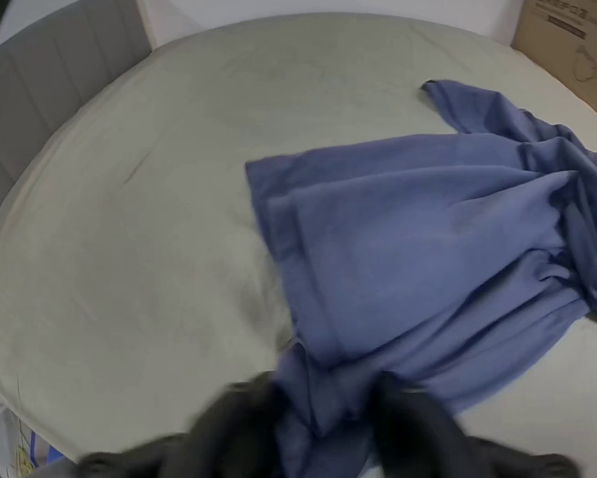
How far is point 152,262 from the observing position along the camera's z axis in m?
0.165

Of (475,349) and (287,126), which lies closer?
(475,349)

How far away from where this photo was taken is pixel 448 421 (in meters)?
0.065

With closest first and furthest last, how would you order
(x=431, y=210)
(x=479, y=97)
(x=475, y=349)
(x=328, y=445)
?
(x=328, y=445) → (x=475, y=349) → (x=431, y=210) → (x=479, y=97)

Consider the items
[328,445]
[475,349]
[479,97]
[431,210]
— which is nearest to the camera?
[328,445]

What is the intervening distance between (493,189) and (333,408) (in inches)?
8.32

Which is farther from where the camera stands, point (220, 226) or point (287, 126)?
point (287, 126)

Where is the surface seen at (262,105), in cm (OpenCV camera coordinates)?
(-4.2, -14.6, 25.8)

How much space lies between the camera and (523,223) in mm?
150

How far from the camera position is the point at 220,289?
0.145 m

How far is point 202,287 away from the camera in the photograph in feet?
0.486

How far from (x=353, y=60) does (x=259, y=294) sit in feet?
1.162

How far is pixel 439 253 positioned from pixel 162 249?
18.7cm

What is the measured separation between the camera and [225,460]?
0.204 feet

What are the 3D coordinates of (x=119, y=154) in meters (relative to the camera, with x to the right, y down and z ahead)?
(-0.226, -0.109, 0.266)

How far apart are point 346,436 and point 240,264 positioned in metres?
0.115

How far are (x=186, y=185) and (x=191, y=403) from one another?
164 mm

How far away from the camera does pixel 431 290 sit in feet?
0.440

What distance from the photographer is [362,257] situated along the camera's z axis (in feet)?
0.479

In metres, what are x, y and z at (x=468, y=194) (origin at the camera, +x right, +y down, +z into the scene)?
(0.135, -0.039, 0.175)

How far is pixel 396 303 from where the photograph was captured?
13.1 centimetres

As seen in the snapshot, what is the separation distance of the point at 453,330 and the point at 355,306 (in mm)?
66

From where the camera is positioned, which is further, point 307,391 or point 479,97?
point 479,97
